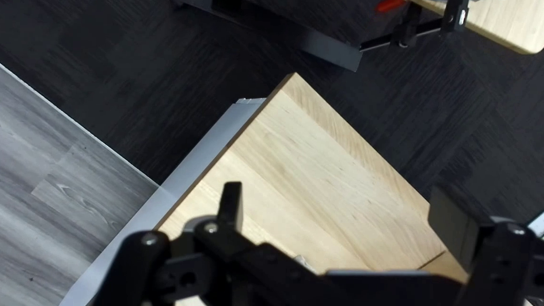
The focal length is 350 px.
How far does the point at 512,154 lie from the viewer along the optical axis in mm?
1491

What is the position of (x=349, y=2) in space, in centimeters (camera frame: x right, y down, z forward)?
(27.8, -54.1, 126.1)

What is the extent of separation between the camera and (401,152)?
4.523 ft

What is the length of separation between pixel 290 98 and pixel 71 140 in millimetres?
1020

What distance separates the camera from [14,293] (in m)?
1.174

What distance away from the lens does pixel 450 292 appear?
8.8 cm

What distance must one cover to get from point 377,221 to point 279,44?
3.056ft

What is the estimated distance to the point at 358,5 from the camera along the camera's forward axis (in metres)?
1.269

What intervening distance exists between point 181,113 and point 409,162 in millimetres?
898

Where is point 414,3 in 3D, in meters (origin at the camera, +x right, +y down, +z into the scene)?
(0.225, -0.236, 0.554)

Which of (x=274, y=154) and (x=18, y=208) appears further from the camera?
(x=18, y=208)

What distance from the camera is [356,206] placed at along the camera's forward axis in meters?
0.407

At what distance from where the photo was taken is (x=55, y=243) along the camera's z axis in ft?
3.860

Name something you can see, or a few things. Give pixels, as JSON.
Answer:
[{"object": "teabag", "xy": [301, 259]}]

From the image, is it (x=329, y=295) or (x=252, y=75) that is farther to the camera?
(x=252, y=75)

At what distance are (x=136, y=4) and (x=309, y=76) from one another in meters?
0.614

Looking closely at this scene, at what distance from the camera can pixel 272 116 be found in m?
0.373

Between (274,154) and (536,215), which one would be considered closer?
(274,154)
